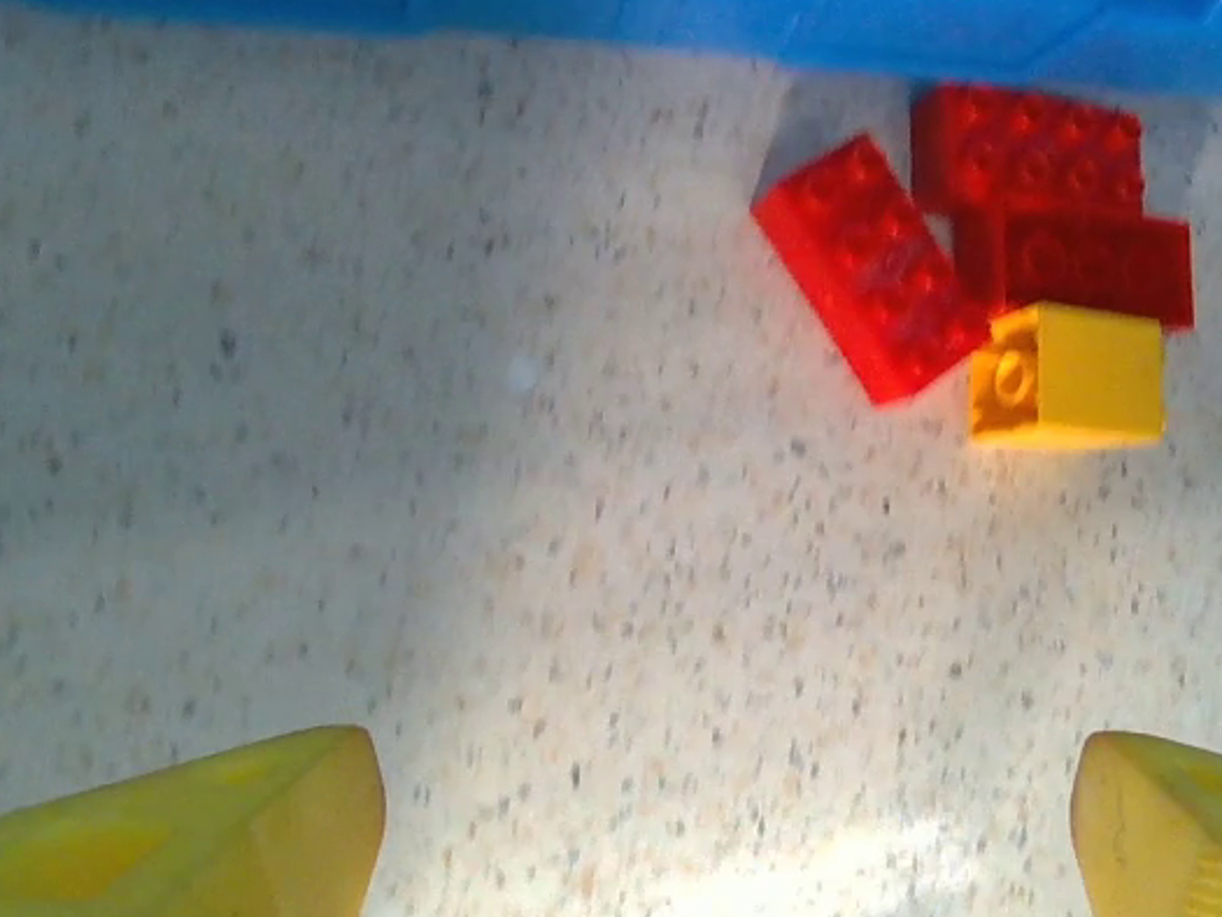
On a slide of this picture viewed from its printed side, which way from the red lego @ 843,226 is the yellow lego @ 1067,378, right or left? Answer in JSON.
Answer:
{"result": "right"}
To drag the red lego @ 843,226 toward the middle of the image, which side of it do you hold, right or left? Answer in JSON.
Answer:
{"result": "left"}
